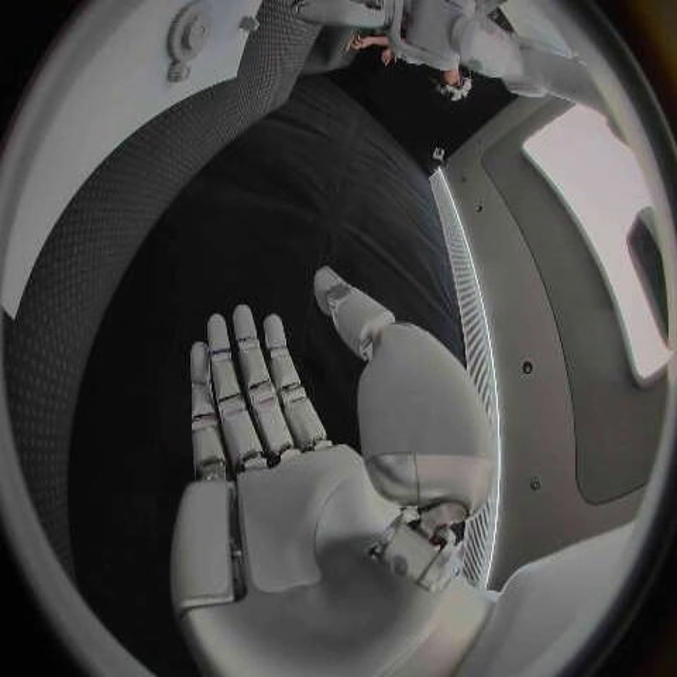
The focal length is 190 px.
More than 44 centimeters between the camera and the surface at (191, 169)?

No

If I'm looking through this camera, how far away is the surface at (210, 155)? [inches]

About 10.3 inches.

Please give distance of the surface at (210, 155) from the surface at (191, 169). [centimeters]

Straight line: 6.5 centimeters.

